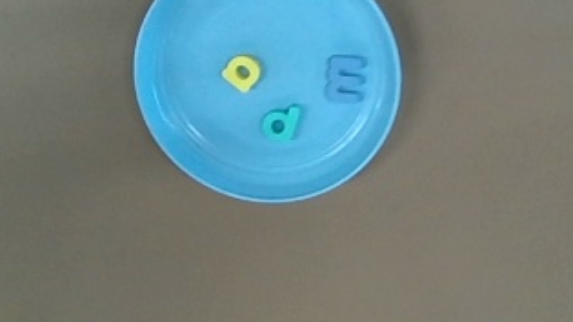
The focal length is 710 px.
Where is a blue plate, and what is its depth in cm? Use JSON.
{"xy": [264, 53], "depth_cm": 53.5}
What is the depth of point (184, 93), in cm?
54.5
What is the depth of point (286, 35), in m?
0.529
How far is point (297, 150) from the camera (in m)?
0.554
